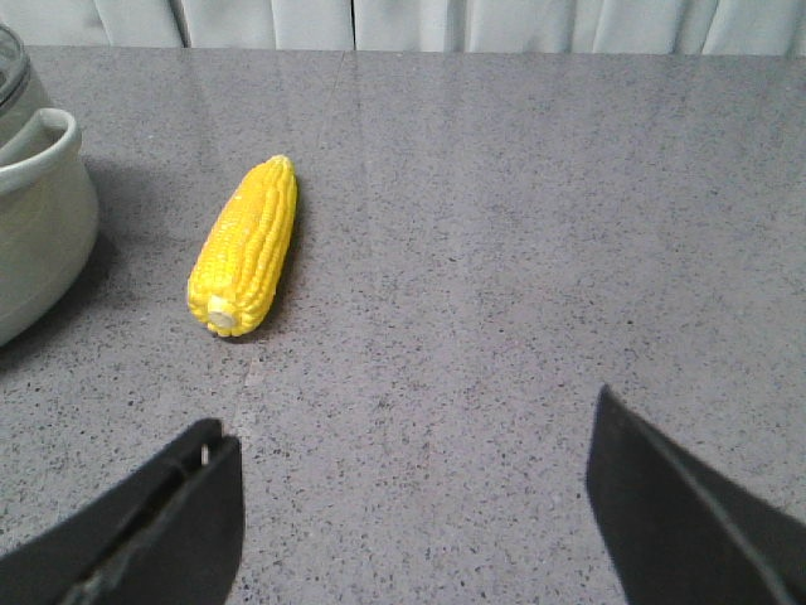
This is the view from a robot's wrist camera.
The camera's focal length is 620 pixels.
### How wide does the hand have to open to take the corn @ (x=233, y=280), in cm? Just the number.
4.9

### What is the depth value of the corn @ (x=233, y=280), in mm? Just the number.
371

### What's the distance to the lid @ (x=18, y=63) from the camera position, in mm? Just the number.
365

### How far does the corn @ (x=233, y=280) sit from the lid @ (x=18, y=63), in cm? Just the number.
17.7

